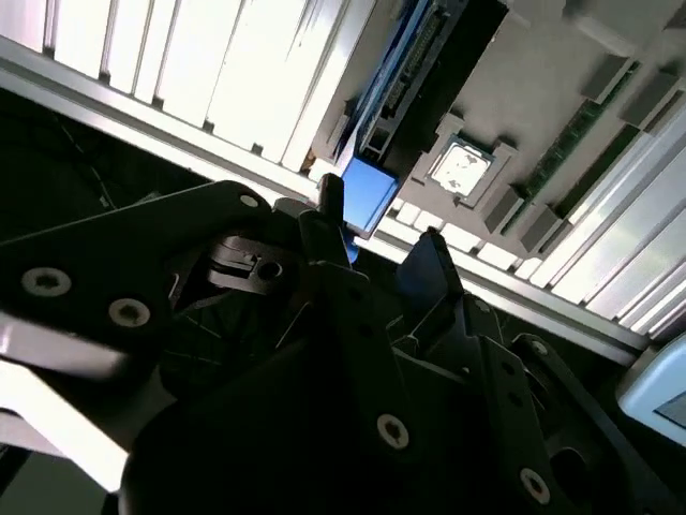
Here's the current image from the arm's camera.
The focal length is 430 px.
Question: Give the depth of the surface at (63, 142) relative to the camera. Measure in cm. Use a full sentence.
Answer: In this image, the depth of the surface at (63, 142) is roughly 119.6 cm.

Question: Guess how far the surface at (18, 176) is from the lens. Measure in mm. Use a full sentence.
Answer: Measured from the camera, the surface at (18, 176) is 1253 mm away.

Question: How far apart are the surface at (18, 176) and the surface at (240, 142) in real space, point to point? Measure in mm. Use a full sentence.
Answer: A string stretched from the surface at (18, 176) to the surface at (240, 142) would measure 1293 mm.

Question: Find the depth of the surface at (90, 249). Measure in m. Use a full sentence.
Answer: Along the camera's viewing axis, the surface at (90, 249) is 0.073 m out.

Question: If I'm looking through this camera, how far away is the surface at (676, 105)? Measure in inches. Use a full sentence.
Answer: From the lens, the surface at (676, 105) is about 10.5 in away.

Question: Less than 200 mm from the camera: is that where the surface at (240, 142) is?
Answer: No

